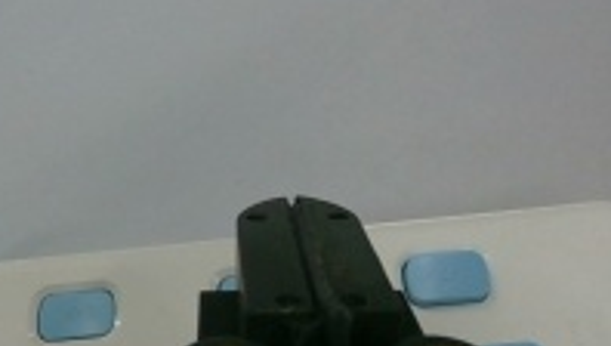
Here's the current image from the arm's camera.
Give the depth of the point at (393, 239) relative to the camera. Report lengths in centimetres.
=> The camera is separated from the point at (393, 239) by 16.0 cm.
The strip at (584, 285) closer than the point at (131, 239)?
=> Yep.
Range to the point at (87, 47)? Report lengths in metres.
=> The point at (87, 47) lies at roughly 0.227 m from the camera.
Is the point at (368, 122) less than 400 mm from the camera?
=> Yep.
